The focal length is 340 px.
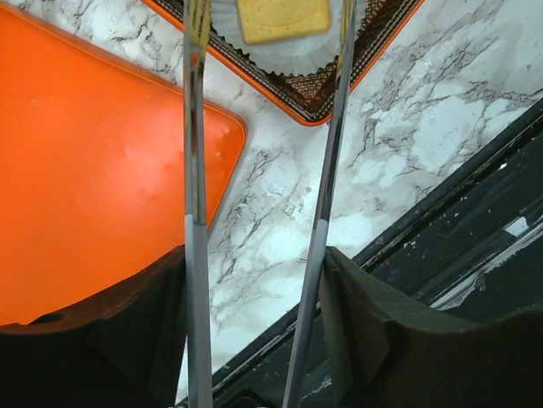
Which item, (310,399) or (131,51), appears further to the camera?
(310,399)

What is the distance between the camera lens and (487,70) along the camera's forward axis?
23.4 centimetres

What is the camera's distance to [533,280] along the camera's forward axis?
0.939 ft

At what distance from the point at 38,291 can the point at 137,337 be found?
0.30 m

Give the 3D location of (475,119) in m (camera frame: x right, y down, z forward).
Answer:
(0.147, -0.061, 0.246)

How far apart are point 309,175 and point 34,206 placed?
23.0cm

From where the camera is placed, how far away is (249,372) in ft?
1.12

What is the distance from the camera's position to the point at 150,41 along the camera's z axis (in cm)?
23.7

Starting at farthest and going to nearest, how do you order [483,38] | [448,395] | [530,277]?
1. [530,277]
2. [483,38]
3. [448,395]

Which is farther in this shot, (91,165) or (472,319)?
(472,319)

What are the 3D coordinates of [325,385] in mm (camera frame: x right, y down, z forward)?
(54, 182, 339)

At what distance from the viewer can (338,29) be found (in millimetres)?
220

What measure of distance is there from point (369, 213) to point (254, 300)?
0.13m

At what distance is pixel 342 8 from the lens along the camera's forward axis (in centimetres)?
21.6

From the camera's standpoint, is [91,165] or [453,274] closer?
[91,165]

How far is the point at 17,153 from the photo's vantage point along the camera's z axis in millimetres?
269

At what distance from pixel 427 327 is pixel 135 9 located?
0.847ft

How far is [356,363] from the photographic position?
0.09m

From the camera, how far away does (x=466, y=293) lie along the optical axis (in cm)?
29.5

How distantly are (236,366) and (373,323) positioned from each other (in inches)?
12.11

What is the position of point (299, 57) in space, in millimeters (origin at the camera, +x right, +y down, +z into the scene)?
(18, -96, 226)

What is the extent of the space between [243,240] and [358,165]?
11.1 centimetres

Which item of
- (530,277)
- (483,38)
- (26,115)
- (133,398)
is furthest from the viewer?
(530,277)
